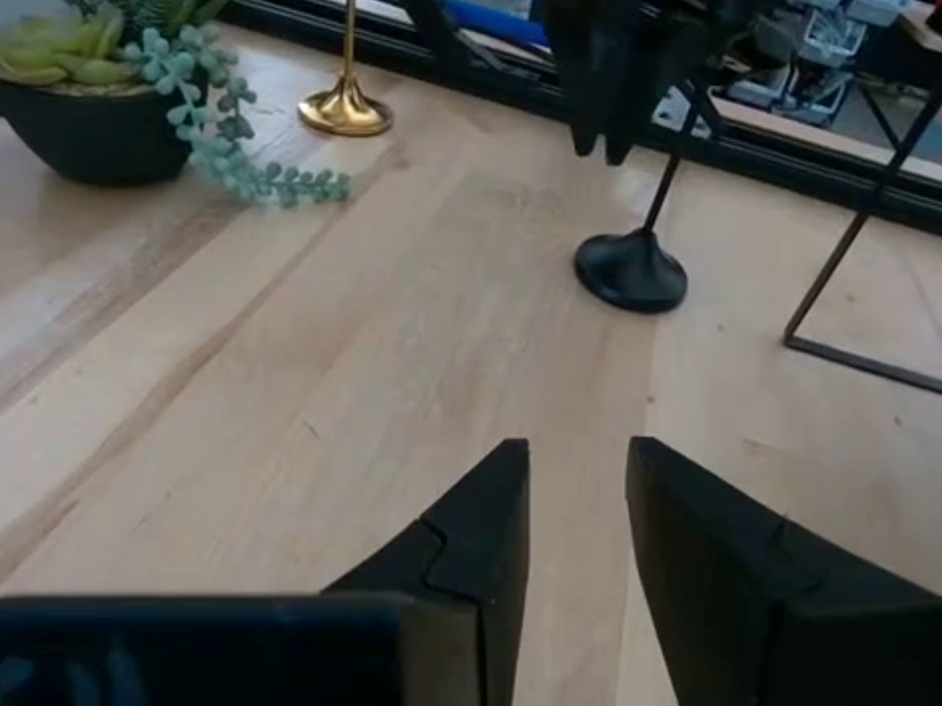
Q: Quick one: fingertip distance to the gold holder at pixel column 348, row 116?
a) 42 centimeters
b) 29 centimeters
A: a
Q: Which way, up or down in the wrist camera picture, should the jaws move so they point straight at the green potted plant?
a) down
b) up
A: b
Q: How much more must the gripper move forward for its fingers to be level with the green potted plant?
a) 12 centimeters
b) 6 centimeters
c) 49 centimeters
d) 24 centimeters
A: d
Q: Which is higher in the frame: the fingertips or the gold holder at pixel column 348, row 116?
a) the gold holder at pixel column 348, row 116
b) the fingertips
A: a
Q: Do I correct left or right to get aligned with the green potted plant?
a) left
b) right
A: a
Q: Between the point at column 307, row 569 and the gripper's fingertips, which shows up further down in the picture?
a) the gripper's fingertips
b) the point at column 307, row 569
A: b
